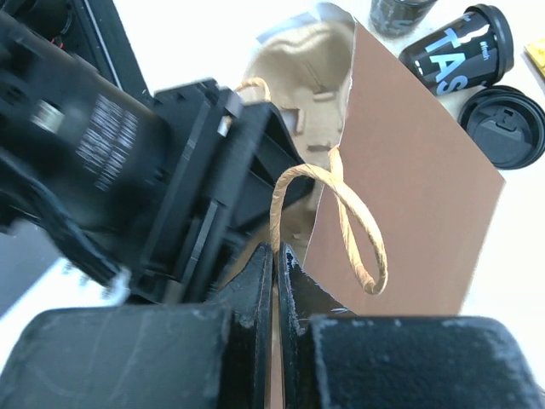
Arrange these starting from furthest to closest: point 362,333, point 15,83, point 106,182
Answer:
point 106,182
point 15,83
point 362,333

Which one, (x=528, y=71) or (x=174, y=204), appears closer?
(x=174, y=204)

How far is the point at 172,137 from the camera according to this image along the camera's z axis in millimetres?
135

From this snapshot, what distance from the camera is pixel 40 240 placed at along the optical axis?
461 millimetres

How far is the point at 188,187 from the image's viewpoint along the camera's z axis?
12.7cm

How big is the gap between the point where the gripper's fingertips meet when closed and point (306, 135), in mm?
103

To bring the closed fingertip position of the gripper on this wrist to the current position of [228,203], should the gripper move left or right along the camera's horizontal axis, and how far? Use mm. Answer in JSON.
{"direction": "left", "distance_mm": 19}

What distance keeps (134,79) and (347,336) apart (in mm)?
517

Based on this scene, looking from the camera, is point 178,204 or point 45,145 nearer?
point 45,145

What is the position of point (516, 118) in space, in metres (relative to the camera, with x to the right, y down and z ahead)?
(0.287, -0.110, 0.400)

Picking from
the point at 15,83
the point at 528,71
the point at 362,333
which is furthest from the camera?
the point at 528,71

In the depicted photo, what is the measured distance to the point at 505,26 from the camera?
13.39 inches

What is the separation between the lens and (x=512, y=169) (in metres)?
0.386

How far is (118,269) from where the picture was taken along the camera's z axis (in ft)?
0.408

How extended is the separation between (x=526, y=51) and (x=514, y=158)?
0.140 meters

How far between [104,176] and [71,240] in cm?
2.5

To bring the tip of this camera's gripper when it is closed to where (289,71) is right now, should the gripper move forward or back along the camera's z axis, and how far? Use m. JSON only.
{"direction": "forward", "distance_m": 0.088}

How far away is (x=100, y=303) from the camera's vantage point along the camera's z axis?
0.125 metres

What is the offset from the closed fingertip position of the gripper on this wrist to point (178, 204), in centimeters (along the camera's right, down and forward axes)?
(-3.6, -2.0, -2.5)

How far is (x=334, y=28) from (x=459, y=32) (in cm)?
23.1

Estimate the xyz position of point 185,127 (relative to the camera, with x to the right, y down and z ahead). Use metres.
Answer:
(-0.038, -0.033, 0.135)

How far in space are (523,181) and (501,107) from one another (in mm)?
96

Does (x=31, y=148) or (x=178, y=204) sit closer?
(x=31, y=148)

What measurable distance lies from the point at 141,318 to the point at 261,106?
132 millimetres

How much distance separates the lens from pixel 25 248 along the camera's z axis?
463 mm

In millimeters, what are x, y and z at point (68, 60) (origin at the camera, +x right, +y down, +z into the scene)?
(-67, -48, 106)

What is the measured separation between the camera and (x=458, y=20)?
366 mm
